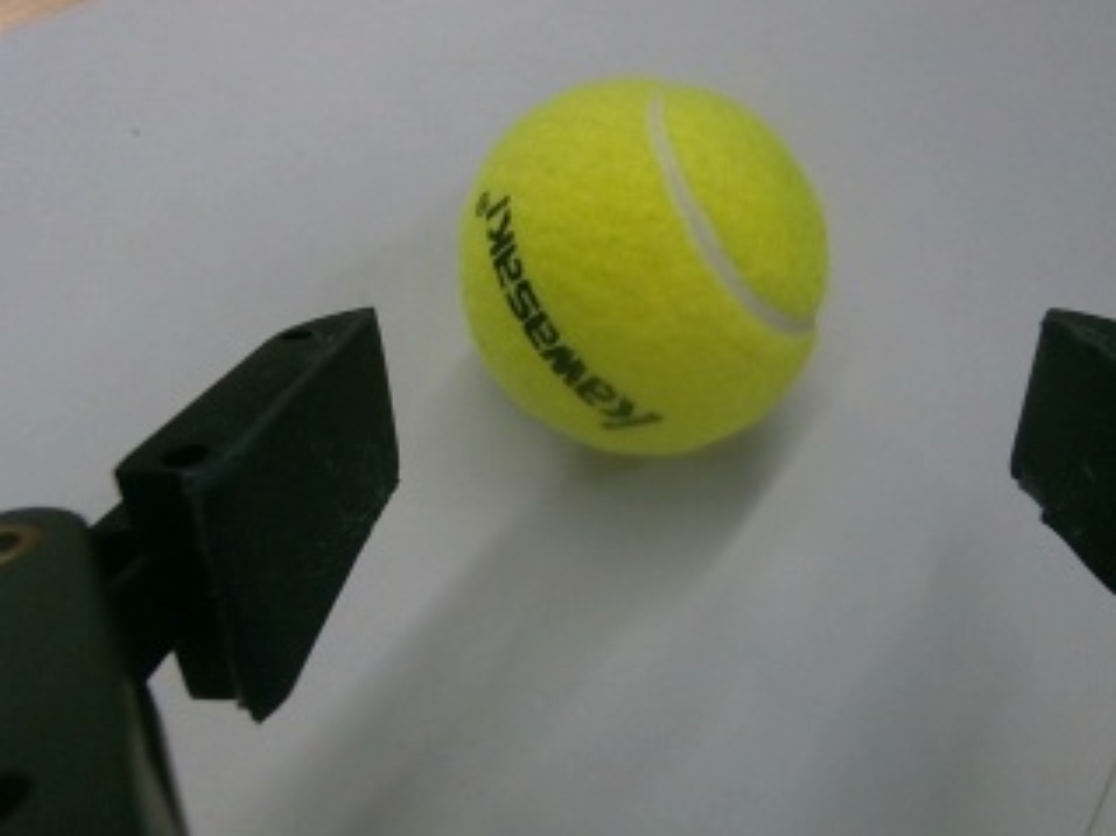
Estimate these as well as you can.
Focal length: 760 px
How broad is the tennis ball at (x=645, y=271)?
60 millimeters.

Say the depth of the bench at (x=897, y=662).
145 millimeters.

